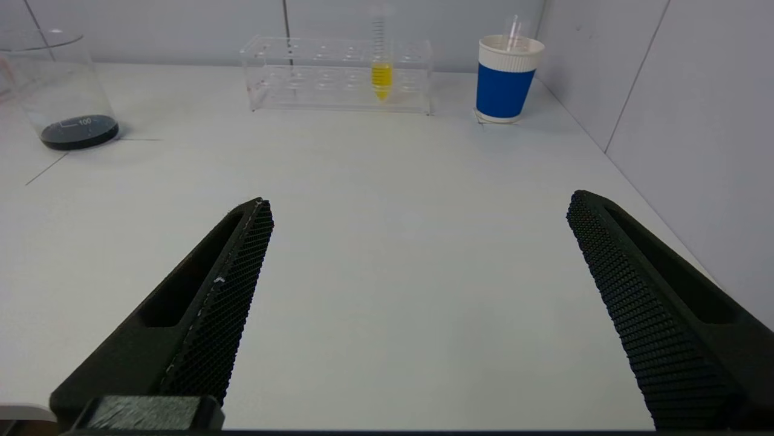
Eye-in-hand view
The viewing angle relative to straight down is 52°.
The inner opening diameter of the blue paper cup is 2.6 in.
